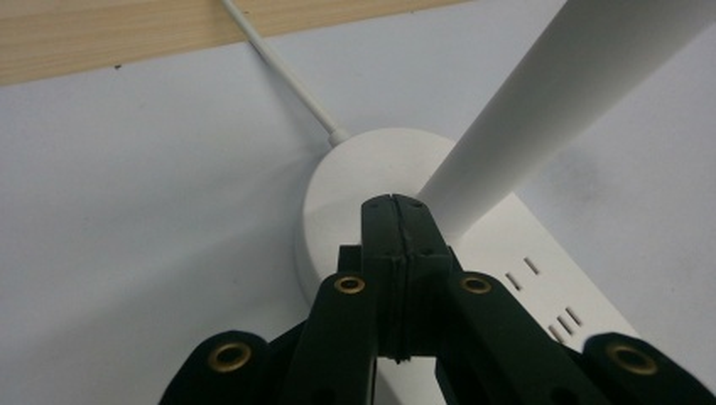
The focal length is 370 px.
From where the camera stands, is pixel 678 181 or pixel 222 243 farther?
pixel 678 181

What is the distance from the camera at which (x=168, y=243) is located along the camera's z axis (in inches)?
5.74

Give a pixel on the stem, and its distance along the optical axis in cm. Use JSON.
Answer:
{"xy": [547, 102], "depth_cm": 7.8}

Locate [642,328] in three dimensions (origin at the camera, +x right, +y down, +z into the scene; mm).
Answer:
(146, 65, 187)

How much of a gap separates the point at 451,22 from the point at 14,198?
0.911 feet

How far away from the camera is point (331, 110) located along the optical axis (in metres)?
0.20

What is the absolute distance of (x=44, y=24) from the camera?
19.9cm

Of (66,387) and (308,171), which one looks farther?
(308,171)

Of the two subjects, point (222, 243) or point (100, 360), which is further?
point (222, 243)

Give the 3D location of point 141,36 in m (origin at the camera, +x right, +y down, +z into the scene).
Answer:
(-0.127, -0.098, 0.213)

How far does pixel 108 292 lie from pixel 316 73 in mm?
150

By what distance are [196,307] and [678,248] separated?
26.9cm

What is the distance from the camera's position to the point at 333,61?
22.1cm

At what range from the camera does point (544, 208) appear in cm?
20.9

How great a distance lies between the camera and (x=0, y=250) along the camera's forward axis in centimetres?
13.1

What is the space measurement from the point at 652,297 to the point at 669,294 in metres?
0.01

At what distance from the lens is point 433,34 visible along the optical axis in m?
0.26

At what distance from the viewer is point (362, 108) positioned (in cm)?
20.9
